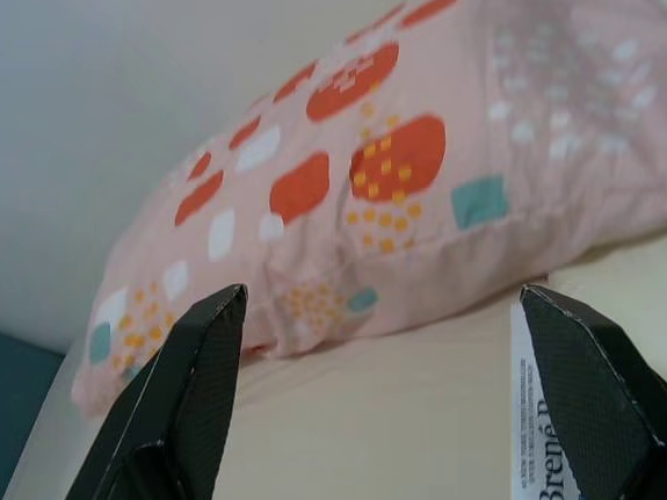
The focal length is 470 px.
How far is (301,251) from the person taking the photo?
0.354 metres

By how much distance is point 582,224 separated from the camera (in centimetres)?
26.3

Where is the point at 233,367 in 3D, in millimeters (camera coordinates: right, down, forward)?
(-21, 25, 102)

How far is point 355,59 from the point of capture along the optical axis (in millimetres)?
407

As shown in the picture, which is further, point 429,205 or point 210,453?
point 429,205

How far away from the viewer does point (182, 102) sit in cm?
85.2

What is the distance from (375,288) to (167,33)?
660mm

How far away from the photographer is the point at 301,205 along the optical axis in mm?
354

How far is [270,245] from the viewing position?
36.8cm

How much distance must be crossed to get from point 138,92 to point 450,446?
79.3 centimetres

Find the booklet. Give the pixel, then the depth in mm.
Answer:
(548, 454), 257 mm

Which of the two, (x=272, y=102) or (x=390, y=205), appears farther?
(x=272, y=102)

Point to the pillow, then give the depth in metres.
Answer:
(356,187), 0.328 metres

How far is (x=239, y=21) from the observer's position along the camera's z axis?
77.6cm

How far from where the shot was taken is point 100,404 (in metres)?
0.533

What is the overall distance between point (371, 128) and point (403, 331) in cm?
16.3

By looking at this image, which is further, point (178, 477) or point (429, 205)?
point (429, 205)

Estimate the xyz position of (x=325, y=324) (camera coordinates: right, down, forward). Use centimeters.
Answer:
(-0.6, 6.0, 38.5)

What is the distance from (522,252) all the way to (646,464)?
23.7 centimetres
